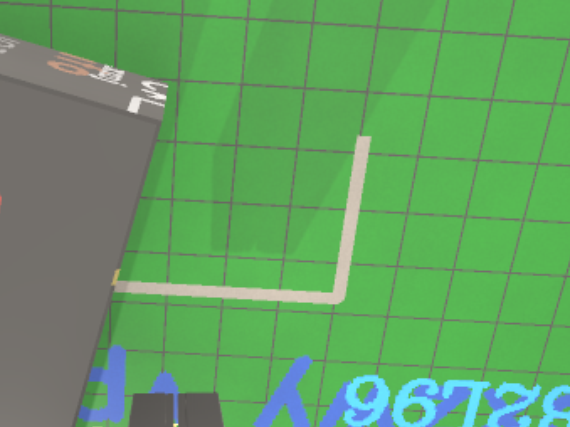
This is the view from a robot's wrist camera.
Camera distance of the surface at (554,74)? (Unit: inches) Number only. 6.9
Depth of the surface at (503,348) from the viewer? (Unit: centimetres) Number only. 20.1
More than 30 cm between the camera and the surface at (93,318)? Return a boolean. false
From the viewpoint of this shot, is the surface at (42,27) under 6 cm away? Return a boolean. false
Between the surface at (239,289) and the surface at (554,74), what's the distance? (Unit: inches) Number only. 3.6
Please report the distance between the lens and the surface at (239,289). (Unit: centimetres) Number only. 18.5
